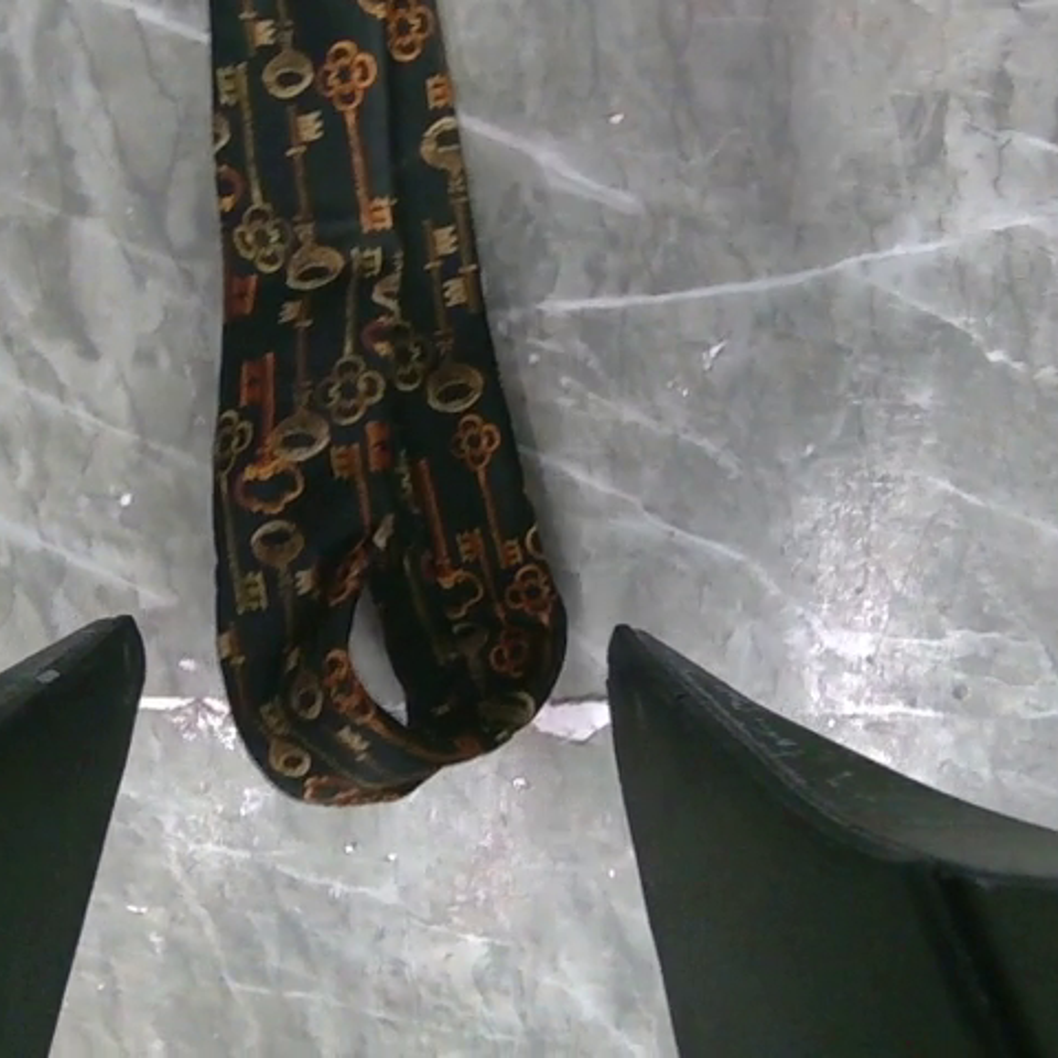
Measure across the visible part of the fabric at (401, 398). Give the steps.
Actual span ≈ 5.1 cm
Edges: (219, 404), (501, 395)
Apparent span = sqrt((501 - 219)^2 + (404 - 395)^2) = 282 px
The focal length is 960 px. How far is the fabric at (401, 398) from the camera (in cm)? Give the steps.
Depth = focal length * actual span / apparent span = 960 * 5.1 / 282 = 17.4 cm
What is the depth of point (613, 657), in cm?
15.0
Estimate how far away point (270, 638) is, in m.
0.16
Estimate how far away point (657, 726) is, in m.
0.12
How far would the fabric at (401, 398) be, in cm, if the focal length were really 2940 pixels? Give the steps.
Depth = focal length * actual span / apparent span = 2940 * 5.1 / 282 = 53.2 cm
